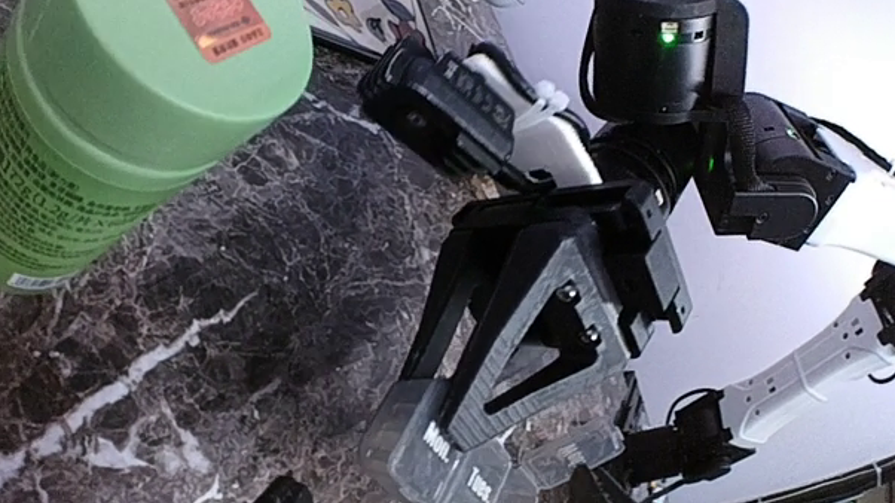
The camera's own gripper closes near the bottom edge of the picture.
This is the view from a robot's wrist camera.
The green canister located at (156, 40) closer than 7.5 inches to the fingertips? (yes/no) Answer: Yes.
